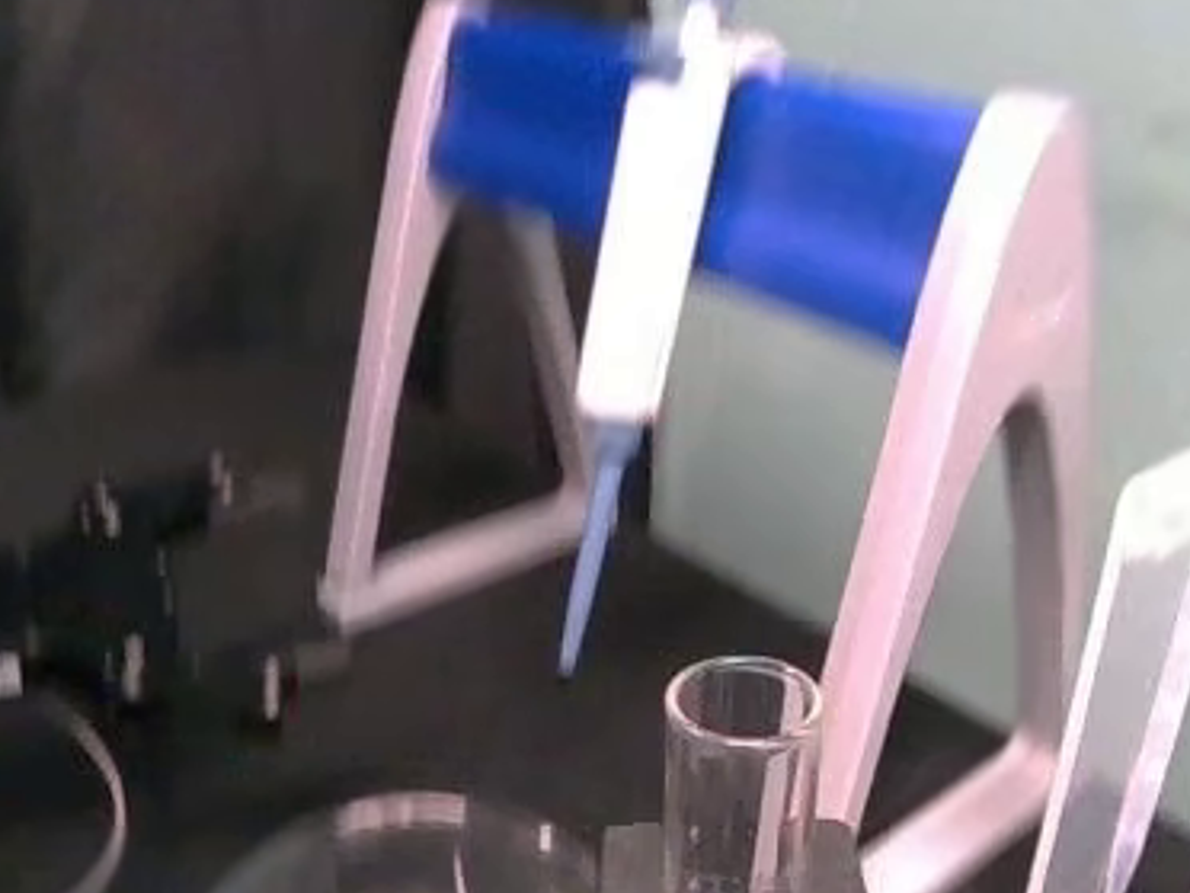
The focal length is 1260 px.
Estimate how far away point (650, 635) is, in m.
0.594
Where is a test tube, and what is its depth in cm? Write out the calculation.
Pixel: (730, 865)
Edges: (668, 887), (793, 890)
Size in the image = √((793 - 668)² + (890 - 887)²) = 125 px
True size ≈ 1.4 cm
Depth = focal length × true size / size in the image = 1260 × 1.4 / 125 = 14.1 cm
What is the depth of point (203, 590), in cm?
61.2
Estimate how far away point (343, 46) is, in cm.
83.4
